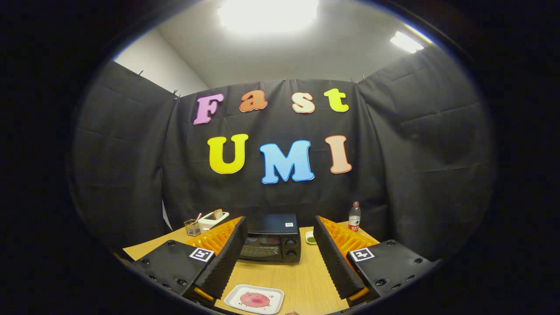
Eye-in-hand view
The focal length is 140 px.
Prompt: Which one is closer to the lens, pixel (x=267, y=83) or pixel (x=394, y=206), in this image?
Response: Pixel (x=394, y=206) is closer to the camera.

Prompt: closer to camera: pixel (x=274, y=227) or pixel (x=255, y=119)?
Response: Pixel (x=274, y=227) sits closer.

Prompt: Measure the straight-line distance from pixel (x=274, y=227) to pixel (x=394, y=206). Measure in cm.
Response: roughly 83.4 cm

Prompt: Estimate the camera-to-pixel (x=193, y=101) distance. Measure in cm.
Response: Estimated at 112.3 cm.

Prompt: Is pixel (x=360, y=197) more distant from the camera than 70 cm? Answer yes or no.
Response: yes

